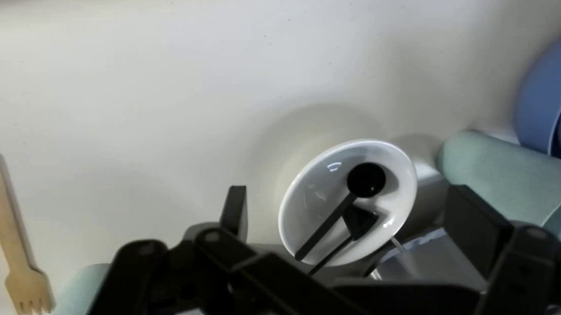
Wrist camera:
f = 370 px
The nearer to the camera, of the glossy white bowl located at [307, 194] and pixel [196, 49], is pixel [196, 49].
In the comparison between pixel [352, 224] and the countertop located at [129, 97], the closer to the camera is the countertop located at [129, 97].
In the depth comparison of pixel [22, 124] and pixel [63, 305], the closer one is pixel [22, 124].
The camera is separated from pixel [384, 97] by 33 cm.
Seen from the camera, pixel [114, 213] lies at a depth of 30 cm.
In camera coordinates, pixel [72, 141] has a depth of 27 cm.
